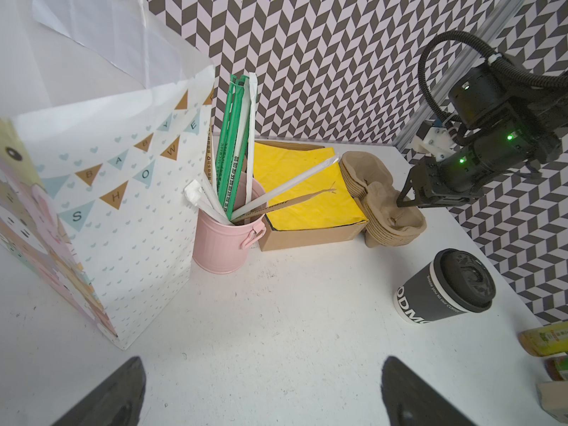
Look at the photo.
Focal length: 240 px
1. Were the wrist camera rolled upside down about its lens axis, would the round black lid show up to the left or right of the pink cup?
a) left b) right
a
2. If this photo were mirrored left-to-right, would the pink cup appear on the right or left of the round black lid?
a) right b) left
a
3. A person stands in front of the camera, facing it. Which of their hands, right or left, is nearer to the paper bag located at (60, 132)?
a) right b) left
a
